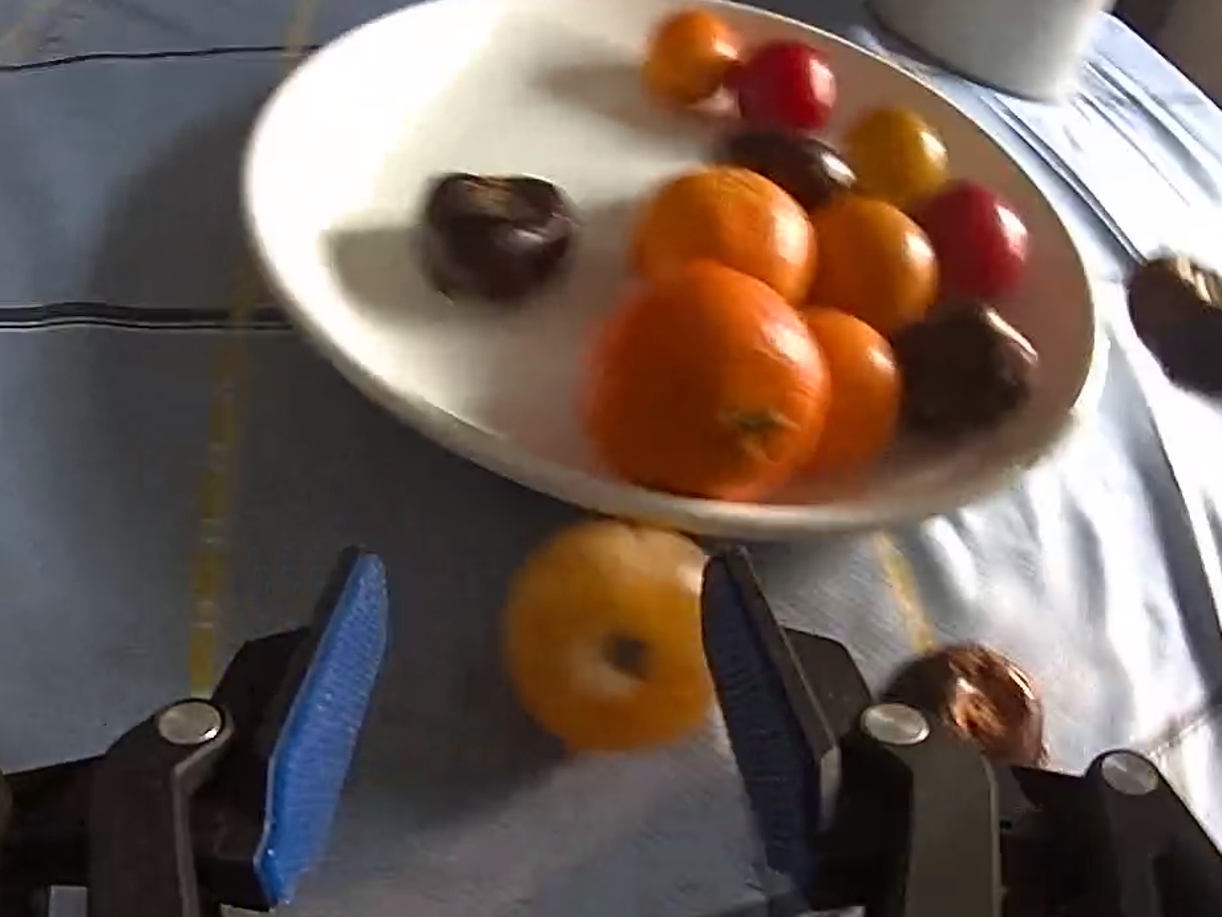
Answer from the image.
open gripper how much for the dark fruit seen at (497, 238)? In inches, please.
1.6 inches
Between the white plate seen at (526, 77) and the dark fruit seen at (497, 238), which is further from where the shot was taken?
the white plate
